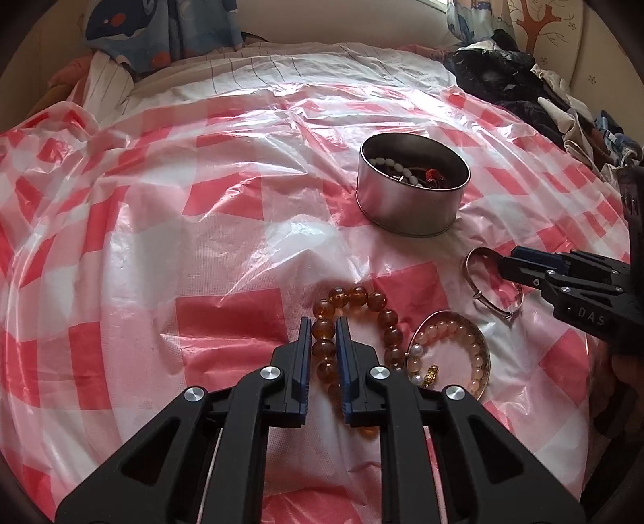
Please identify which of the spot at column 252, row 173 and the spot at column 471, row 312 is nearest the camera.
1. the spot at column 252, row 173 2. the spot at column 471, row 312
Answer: 2
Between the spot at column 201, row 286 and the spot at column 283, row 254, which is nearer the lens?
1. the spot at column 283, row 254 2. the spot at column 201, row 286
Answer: 2
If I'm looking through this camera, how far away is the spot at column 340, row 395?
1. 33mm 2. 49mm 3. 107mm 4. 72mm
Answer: 3
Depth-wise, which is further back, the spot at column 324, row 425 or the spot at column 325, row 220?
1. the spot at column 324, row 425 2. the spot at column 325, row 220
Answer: 2
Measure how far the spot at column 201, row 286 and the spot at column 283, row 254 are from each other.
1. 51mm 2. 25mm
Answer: 1
